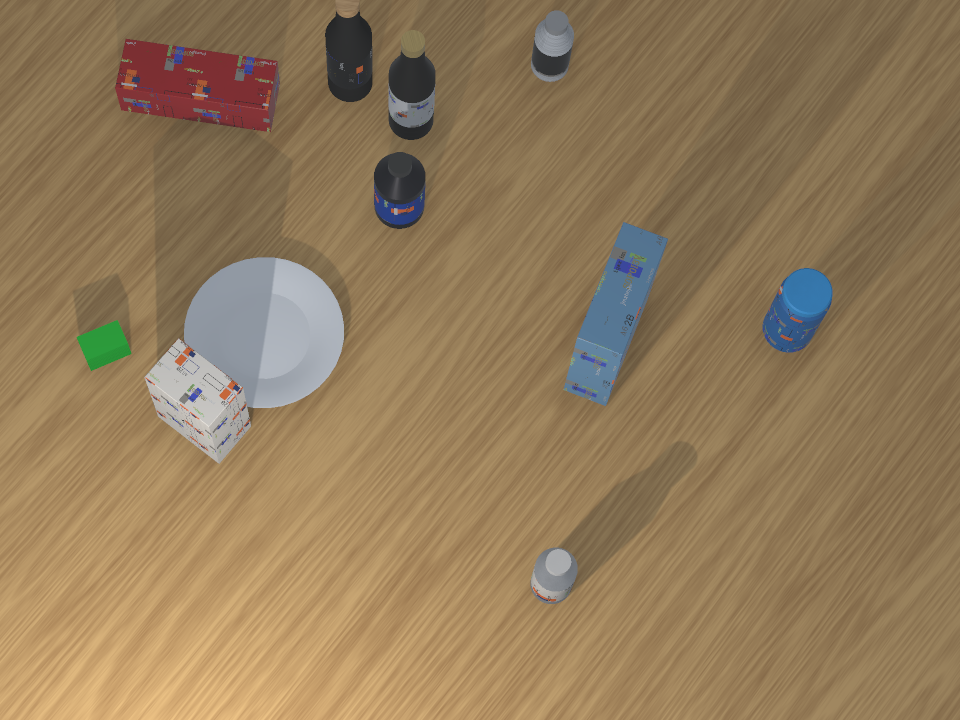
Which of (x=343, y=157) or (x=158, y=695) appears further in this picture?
(x=343, y=157)

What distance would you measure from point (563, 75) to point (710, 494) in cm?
60.6

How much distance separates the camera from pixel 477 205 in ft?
9.289

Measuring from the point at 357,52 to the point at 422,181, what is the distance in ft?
0.608

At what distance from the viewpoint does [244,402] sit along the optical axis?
2.618m

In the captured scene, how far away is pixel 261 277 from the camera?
2.775 m

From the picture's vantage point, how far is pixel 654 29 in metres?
2.923

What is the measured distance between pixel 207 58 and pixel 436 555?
716 mm

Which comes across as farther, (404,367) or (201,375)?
(404,367)

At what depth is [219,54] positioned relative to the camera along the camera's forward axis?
9.210 feet

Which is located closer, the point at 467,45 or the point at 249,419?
the point at 249,419

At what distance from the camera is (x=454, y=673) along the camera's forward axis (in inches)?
103.80

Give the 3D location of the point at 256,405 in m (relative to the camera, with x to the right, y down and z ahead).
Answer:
(-0.282, 0.057, 2.713)

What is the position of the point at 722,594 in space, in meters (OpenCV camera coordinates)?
(0.303, 0.293, 2.681)

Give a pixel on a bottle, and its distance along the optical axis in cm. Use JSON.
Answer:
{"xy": [349, 53], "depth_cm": 273.6}

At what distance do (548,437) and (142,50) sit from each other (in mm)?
732

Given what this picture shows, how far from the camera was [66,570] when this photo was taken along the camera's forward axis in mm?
2656

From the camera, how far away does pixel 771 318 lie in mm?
2728
